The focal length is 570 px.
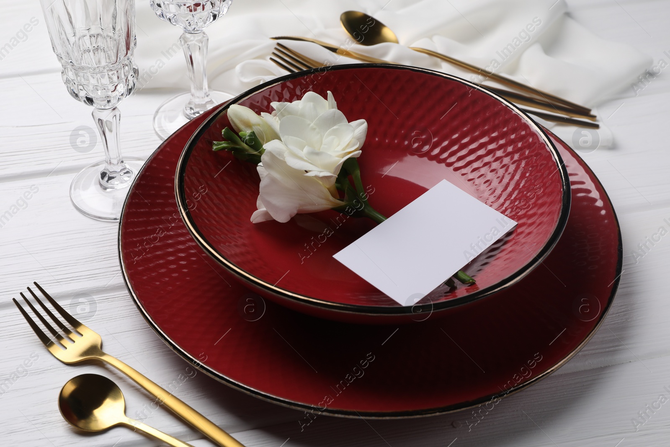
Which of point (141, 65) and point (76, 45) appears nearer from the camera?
point (76, 45)

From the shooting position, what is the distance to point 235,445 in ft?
1.23

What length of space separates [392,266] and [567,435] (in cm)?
17

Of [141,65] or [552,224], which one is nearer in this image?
[552,224]

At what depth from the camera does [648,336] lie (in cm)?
46

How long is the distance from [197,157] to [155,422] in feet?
0.70

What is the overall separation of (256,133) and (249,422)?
0.80 ft

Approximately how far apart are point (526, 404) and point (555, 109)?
41cm

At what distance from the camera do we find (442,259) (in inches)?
17.7

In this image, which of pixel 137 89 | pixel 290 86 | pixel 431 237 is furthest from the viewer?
pixel 137 89

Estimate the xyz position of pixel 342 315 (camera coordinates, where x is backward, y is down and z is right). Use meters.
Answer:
(-0.36, 0.06, 0.00)

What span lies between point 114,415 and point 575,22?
784 millimetres

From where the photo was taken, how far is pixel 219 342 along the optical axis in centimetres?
41

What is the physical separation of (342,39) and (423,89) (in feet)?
0.88

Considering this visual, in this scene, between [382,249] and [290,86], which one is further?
[290,86]

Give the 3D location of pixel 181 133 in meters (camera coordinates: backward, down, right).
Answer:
(-0.56, -0.09, -0.15)

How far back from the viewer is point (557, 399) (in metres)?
0.42

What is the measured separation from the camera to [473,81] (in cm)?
74

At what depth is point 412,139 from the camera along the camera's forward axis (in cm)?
58

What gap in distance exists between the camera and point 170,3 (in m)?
0.61

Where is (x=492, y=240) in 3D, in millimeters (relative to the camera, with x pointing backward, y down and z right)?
(-464, 14, 128)

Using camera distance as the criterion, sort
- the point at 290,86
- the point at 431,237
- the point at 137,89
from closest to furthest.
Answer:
the point at 431,237 → the point at 290,86 → the point at 137,89

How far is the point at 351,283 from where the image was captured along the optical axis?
0.46m
